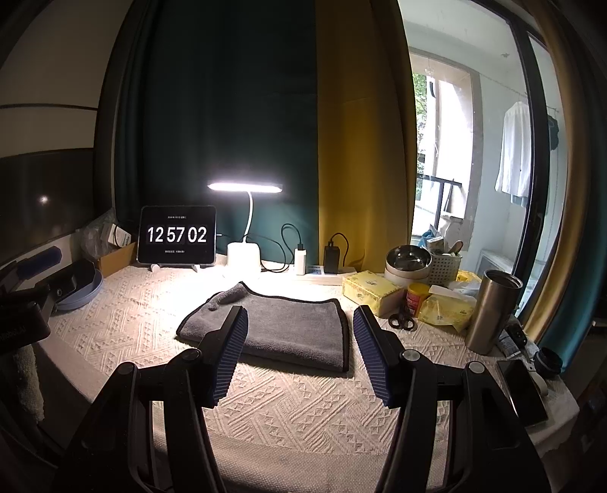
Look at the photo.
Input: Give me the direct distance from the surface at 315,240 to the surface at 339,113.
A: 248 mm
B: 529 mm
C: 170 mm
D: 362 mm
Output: D
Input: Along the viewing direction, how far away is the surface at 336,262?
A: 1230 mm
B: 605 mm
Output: B
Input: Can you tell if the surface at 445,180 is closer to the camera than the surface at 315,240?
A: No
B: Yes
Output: A
